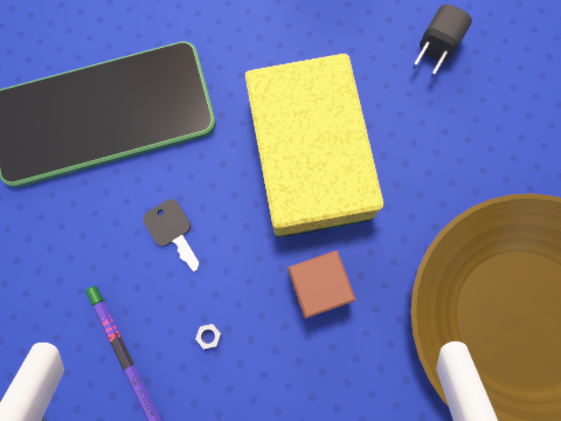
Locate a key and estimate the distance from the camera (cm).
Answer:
(171, 229), 31.2 cm

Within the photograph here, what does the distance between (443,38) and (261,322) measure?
20.7cm

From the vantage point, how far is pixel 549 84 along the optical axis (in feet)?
1.086

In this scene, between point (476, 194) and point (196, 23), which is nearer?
point (476, 194)

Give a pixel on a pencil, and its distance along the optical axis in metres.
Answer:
[123, 354], 0.293 metres

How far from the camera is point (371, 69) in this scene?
33.6 centimetres

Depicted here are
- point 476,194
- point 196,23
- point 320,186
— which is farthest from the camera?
point 196,23

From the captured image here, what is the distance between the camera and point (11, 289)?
309 millimetres

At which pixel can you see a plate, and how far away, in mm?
(540, 309), 296 mm

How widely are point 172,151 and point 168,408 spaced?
0.515 ft

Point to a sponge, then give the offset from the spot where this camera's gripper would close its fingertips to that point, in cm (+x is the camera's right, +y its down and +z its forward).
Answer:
(313, 145), offset (2.8, -7.8, 14.7)

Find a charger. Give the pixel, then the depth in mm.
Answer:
(444, 34), 310 mm

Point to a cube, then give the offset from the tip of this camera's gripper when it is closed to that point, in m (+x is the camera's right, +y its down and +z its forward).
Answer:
(320, 284), offset (0.031, 0.000, 0.138)

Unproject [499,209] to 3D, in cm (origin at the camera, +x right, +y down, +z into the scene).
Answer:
(12.7, 0.0, 29.3)

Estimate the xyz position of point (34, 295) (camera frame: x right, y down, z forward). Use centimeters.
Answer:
(-15.1, 5.2, 30.8)

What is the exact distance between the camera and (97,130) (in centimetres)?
32.2

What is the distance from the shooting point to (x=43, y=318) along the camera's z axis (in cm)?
30.5

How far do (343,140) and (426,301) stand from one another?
102 mm

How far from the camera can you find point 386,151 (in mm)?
323

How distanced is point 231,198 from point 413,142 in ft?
0.399

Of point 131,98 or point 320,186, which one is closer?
point 320,186

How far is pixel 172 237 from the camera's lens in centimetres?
31.1

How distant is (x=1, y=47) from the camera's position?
13.59 inches
